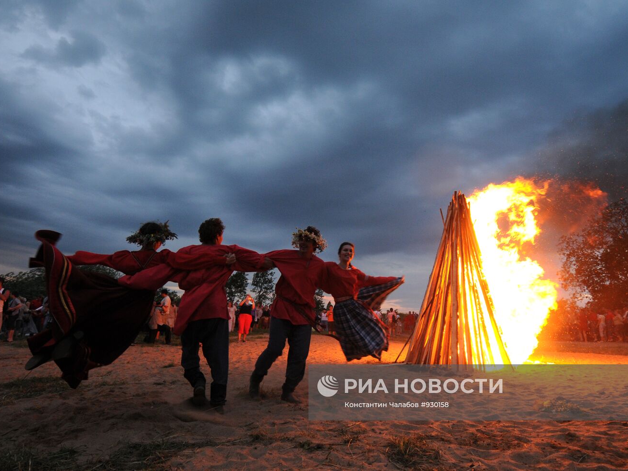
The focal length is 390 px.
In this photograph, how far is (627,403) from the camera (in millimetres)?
4620

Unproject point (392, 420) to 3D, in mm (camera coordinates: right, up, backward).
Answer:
(762, -1798, -3770)

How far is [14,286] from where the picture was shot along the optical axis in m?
34.0

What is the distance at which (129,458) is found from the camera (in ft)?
8.89

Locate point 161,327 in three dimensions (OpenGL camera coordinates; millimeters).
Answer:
(-4821, -2919, -12194)

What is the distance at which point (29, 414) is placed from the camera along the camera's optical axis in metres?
3.72

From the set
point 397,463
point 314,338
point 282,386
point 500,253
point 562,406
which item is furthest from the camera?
point 314,338

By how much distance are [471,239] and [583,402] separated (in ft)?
9.73

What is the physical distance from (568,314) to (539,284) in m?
14.0

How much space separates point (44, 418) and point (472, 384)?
5155 mm

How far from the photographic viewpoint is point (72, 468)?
254cm

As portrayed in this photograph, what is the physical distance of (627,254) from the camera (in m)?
18.6

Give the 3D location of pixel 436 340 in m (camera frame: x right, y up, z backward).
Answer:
(2.02, -1.74, -6.47)

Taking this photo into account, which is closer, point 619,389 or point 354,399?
point 354,399

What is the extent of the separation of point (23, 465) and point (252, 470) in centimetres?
151

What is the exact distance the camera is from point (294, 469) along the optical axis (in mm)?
2552

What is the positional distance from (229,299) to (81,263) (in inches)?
1342

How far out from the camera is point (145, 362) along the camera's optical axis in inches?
296

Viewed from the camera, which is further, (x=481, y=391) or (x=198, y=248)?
(x=481, y=391)

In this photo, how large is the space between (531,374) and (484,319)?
139cm

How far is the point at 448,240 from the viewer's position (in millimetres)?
6938

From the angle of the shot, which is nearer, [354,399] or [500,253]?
[354,399]

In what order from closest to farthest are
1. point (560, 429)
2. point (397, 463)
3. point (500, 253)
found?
point (397, 463)
point (560, 429)
point (500, 253)
